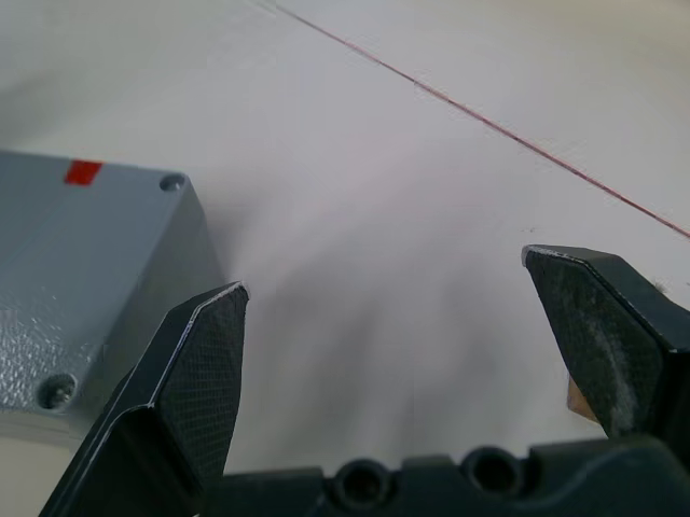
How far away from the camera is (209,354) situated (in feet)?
0.260

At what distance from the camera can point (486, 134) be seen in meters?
0.228

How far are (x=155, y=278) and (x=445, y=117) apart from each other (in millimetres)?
184

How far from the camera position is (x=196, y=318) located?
77 mm

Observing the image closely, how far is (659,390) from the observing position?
0.060 meters

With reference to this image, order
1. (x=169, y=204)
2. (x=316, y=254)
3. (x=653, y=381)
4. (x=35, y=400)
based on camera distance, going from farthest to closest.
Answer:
(x=316, y=254) > (x=169, y=204) > (x=35, y=400) > (x=653, y=381)

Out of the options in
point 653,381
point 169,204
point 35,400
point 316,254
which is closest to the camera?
point 653,381

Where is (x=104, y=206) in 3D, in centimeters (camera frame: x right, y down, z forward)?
(-6.7, -1.4, 11.4)

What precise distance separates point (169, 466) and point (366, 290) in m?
0.106

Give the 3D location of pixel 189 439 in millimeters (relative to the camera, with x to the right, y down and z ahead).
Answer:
(-25, 29, 66)

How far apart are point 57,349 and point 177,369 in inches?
1.66

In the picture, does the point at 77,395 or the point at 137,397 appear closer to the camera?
the point at 137,397

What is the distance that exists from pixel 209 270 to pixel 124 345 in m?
0.043

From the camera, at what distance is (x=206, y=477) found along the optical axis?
69mm

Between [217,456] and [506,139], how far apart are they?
21.3 centimetres

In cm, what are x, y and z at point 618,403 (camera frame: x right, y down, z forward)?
(4.5, 2.5, 6.9)

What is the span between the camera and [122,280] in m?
0.101

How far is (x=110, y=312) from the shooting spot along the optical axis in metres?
0.095

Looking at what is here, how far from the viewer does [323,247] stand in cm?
17.1

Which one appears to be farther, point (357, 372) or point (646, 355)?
point (357, 372)

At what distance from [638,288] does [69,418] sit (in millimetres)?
110

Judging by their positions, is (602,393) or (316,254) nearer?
(602,393)

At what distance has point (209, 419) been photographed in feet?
0.243
